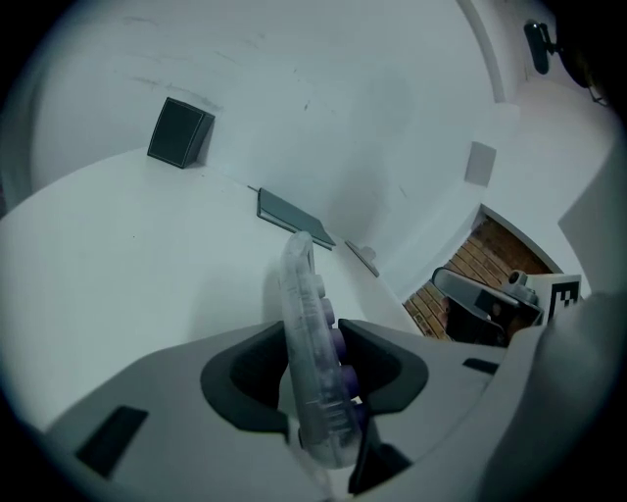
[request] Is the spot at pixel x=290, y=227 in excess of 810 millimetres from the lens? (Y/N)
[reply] N
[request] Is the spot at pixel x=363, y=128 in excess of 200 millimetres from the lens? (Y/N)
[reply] Y
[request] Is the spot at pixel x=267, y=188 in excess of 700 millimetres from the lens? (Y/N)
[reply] N
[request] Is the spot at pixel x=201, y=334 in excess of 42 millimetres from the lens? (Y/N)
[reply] Y
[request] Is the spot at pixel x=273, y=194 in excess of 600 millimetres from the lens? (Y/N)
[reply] N
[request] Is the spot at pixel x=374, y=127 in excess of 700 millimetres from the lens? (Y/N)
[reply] N
